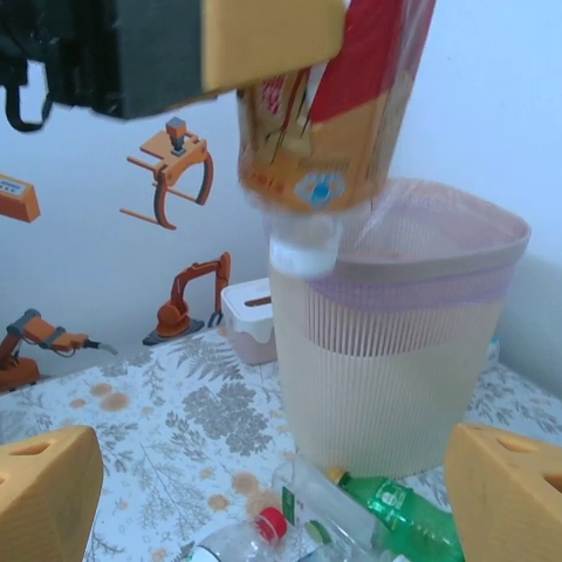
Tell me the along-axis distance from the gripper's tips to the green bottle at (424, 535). approximately 21.4 cm
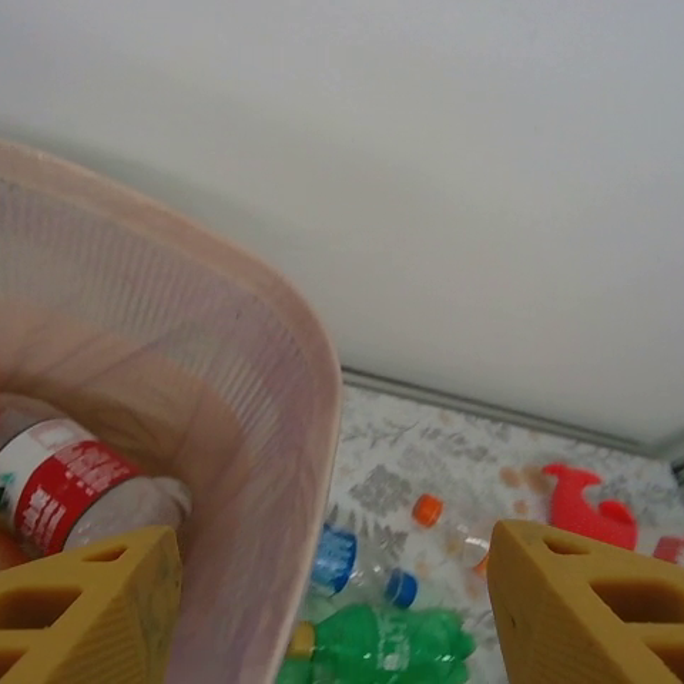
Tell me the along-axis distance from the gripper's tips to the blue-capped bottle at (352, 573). approximately 29.4 cm
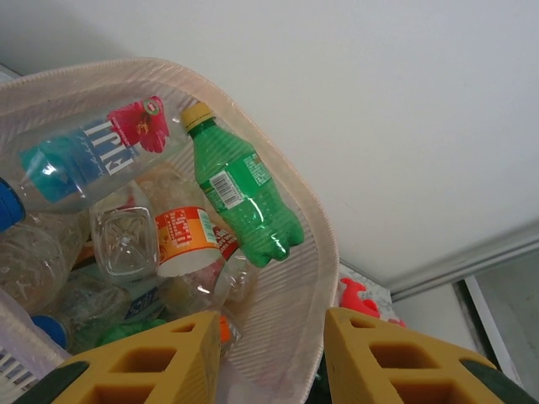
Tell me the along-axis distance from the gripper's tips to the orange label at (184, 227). approximately 17.1 cm
